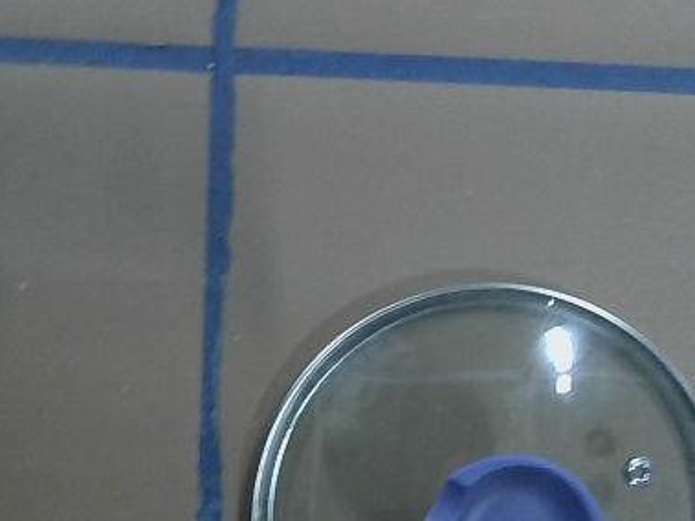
Operator: Tell me how far into the scene point (x=455, y=400) sits, measured from the camera.
A) 7 cm
B) 19 cm
C) 31 cm
D) 12 cm
Robot: C
Operator: distance camera point (x=444, y=369)
A) 31 cm
B) 62 cm
Robot: A
Operator: Camera distance of point (x=167, y=321)?
A) 32 cm
B) 58 cm
Robot: A
Operator: Along the viewing direction, how far away is point (x=562, y=217)?
A) 9 cm
B) 16 cm
C) 31 cm
Robot: C
Operator: How far is point (x=609, y=248) from me, looking through this camera?
A) 94 cm
B) 54 cm
C) 18 cm
D) 31 cm
Robot: D
Operator: depth of point (x=215, y=474)
A) 31 cm
B) 11 cm
C) 7 cm
D) 19 cm
Robot: A
